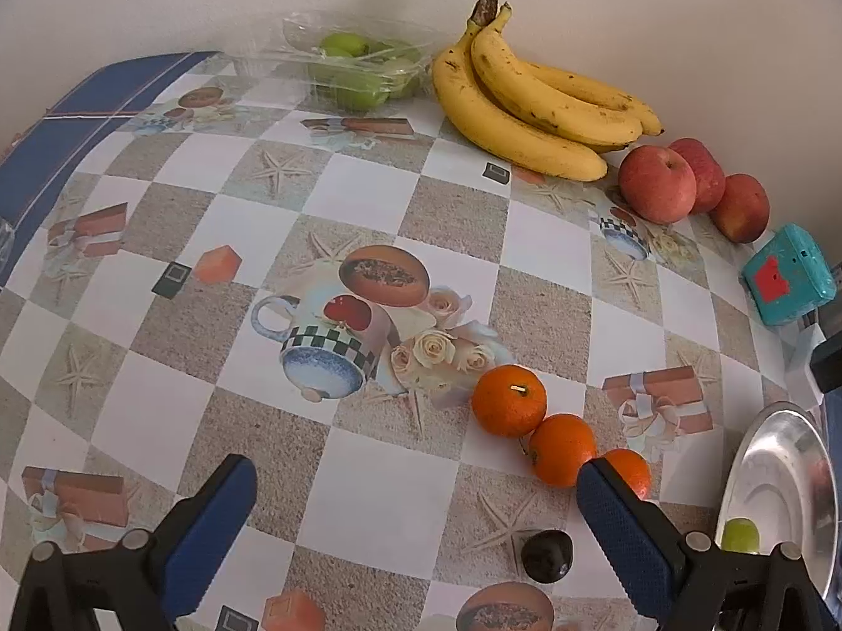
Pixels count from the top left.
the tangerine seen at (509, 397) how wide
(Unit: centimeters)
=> 3.6 centimeters
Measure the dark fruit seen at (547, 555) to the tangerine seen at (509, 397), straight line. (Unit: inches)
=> 3.1 inches
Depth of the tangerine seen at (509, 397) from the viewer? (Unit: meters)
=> 0.172 meters
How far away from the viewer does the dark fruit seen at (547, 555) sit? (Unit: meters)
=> 0.152 meters
